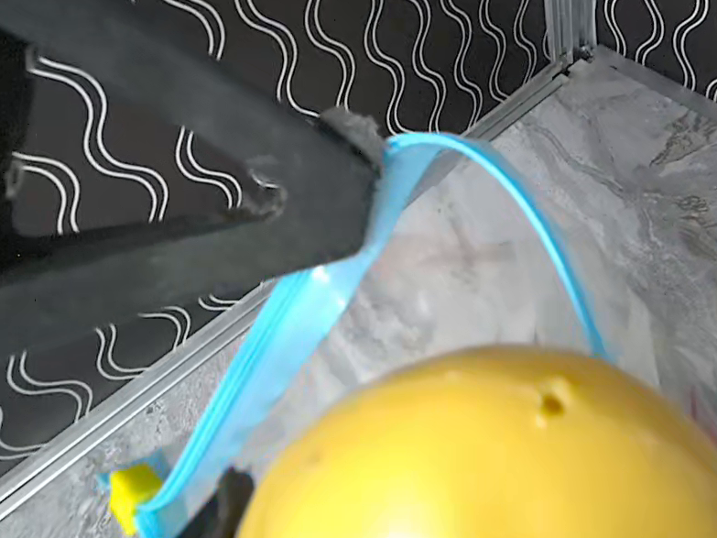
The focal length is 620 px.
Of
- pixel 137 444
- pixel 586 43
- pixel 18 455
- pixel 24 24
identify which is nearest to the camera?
pixel 24 24

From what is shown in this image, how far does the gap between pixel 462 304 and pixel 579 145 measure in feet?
0.57

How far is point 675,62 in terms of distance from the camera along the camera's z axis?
1.716 ft

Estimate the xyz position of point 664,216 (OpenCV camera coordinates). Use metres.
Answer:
(0.234, -0.036, 0.437)

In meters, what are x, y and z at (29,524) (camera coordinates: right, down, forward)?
(-0.196, 0.143, 0.462)

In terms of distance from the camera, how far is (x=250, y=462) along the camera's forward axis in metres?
0.44

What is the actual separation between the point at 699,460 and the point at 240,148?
0.07 metres

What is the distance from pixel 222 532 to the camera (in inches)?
3.50

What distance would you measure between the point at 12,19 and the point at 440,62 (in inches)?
19.73

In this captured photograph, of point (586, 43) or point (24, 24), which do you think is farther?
point (586, 43)

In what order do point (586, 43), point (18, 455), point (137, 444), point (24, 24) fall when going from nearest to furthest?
point (24, 24) < point (137, 444) < point (18, 455) < point (586, 43)

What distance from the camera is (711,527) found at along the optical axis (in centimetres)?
5.5

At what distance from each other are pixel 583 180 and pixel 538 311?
121 mm

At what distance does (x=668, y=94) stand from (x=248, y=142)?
20.60 inches

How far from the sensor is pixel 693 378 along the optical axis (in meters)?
0.37

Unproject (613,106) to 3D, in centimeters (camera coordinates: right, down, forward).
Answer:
(23.1, -13.6, 51.2)

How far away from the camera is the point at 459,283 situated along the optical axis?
0.46 m

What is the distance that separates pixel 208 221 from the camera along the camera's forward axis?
10.5cm

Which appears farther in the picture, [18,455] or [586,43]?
[586,43]

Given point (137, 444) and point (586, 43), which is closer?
point (137, 444)

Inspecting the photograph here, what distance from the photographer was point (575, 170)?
19.11 inches

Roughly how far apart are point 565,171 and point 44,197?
0.37 metres

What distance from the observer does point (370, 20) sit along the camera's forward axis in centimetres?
48.1
